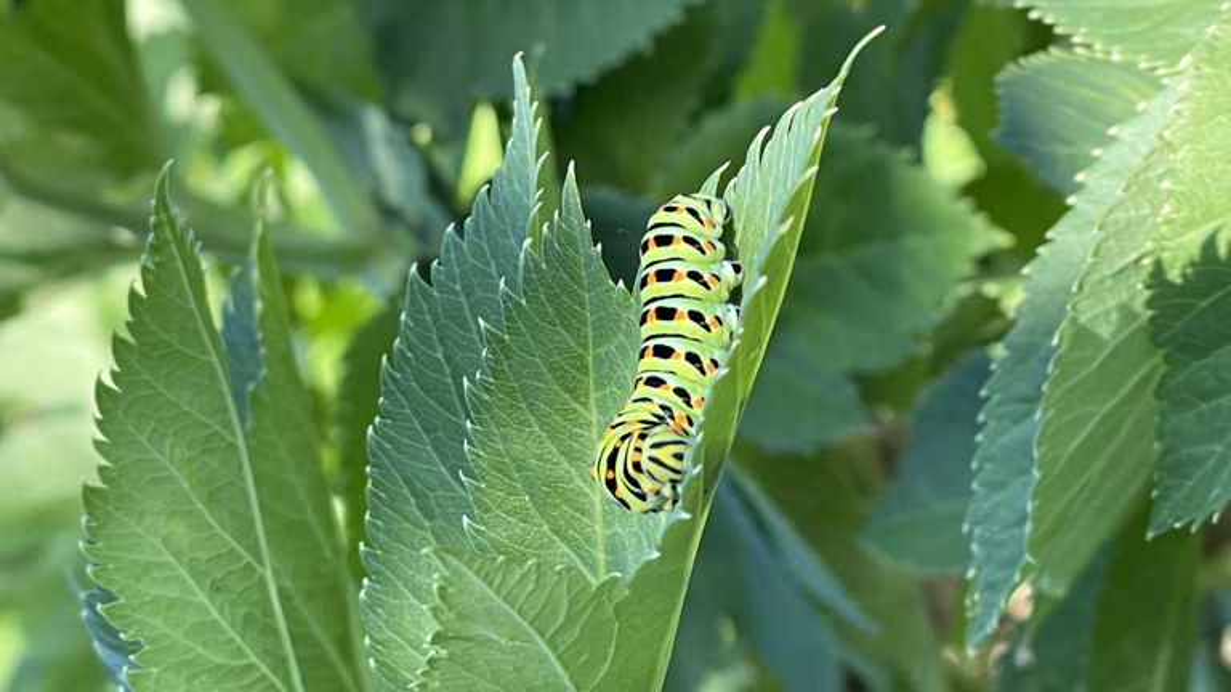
How broad is the caterpillar body segment at [670, 351]?
About 0.009 metres across.
